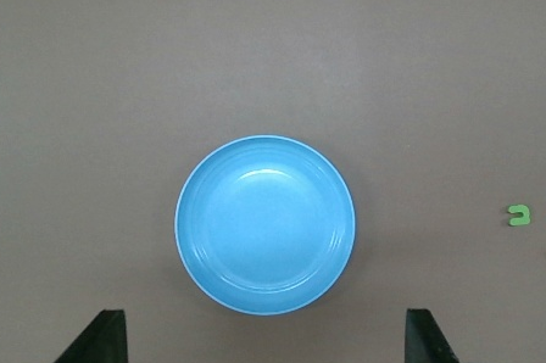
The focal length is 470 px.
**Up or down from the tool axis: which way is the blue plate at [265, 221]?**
down

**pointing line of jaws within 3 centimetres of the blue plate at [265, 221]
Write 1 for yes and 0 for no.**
0

